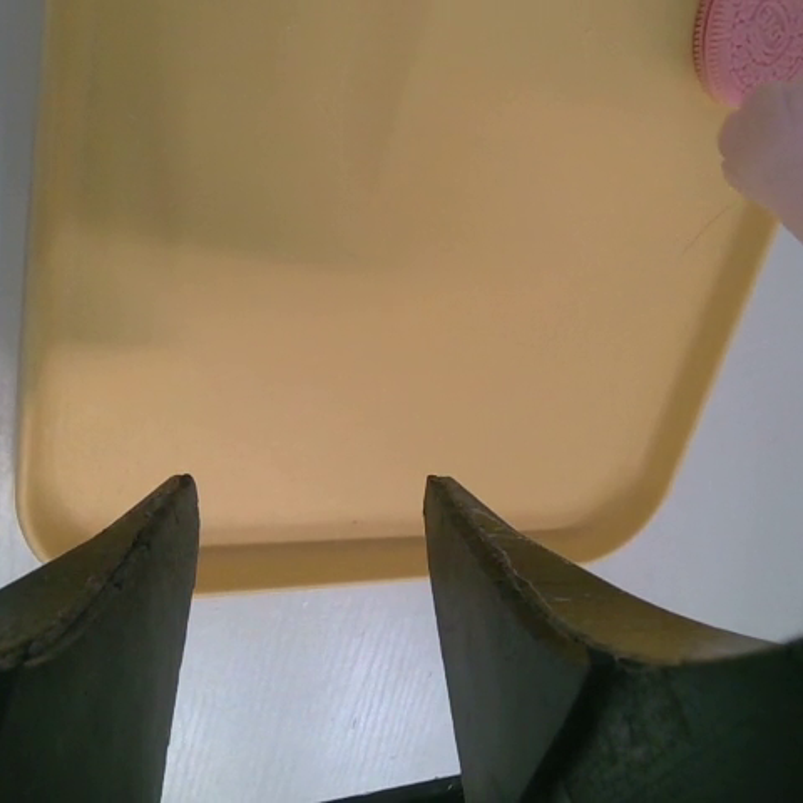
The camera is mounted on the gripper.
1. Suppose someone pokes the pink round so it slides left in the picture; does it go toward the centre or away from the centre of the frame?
toward the centre
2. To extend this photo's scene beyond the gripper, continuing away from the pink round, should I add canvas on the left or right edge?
left
